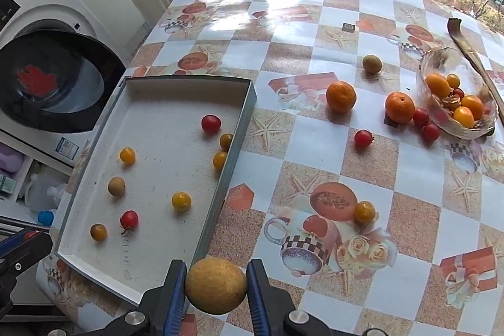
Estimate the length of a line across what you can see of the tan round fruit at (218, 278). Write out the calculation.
Real span ≈ 2.6 cm
Edge pixels: (205, 313), (226, 259)
Apparent span = √((226 - 205)² + (313 - 259)²) = 58 px
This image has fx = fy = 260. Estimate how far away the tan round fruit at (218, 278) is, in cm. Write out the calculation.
Distance from the camera = focal length · real span / apparent span = 260 · 2.6 / 58 = 11.7 cm
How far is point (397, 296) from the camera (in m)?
0.213
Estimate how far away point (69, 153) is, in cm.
100.9
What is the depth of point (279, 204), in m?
0.282
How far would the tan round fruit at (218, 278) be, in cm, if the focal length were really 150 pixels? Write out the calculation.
Distance from the camera = focal length · real span / apparent span = 150 · 2.6 / 58 = 6.7 cm
